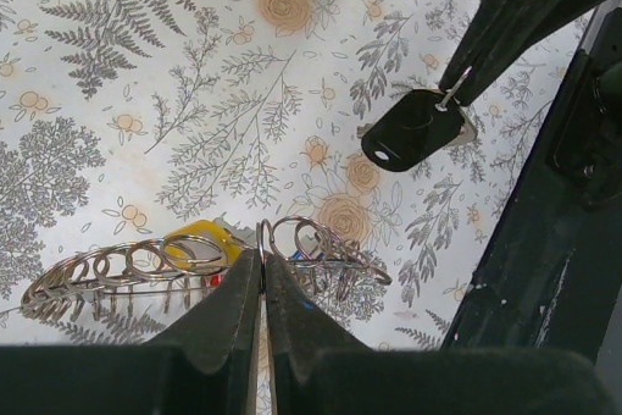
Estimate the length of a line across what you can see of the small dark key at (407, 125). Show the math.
Physical span: about 1.9 cm
Edge pixels: (392, 107), (431, 154)
Apparent span = sqrt((431 - 392)^2 + (154 - 107)^2) = 61 px
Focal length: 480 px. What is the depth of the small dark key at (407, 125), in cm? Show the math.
Distance = focal length * physical span / apparent span = 480 * 1.9 / 61 = 15.0 cm
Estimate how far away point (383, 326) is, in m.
0.332
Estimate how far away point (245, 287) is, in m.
0.110
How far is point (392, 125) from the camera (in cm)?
14.5
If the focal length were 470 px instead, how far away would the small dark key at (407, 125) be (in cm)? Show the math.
Distance = focal length * physical span / apparent span = 470 * 1.9 / 61 = 14.6 cm
